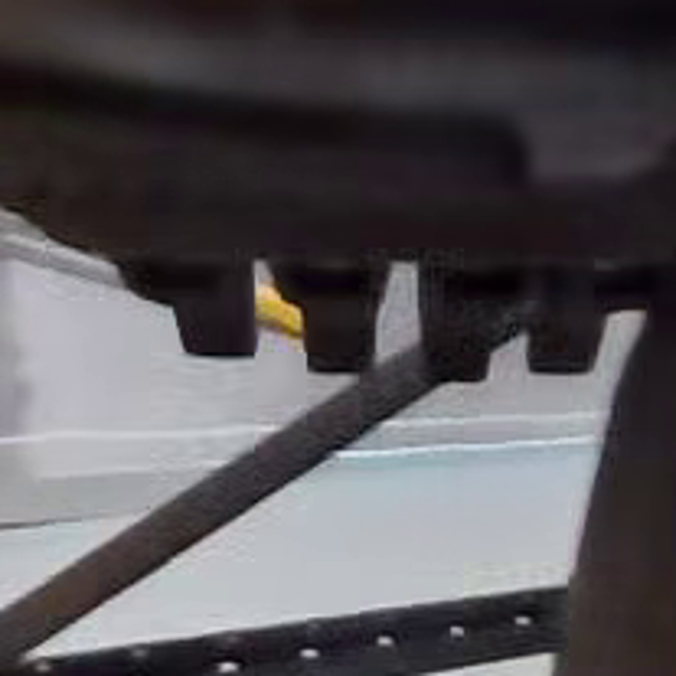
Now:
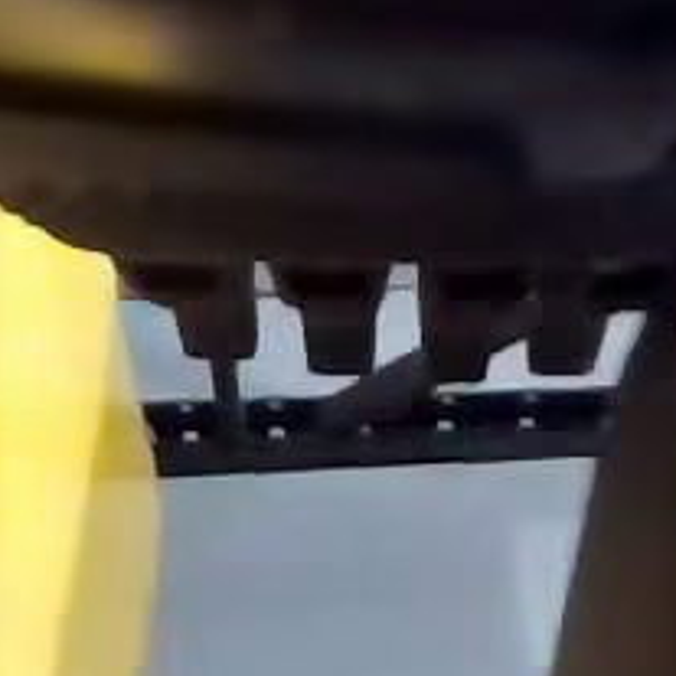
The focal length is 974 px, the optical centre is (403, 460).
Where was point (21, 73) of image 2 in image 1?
on the gripper
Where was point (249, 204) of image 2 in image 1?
on the gripper
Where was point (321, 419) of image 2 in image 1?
out of view
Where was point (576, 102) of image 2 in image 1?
on the gripper
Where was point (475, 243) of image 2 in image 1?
on the gripper
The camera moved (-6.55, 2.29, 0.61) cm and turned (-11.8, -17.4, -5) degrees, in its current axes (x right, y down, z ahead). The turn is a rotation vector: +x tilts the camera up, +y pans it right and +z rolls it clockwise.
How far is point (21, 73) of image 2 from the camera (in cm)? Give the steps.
Same point in image 1: it moves with the camera, so can't triangulate
Depth by eye ≈ 5.0 cm
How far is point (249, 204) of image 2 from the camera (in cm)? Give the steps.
Same point in image 1: it moves with the camera, so can't triangulate
Depth by eye ≈ 6.2 cm
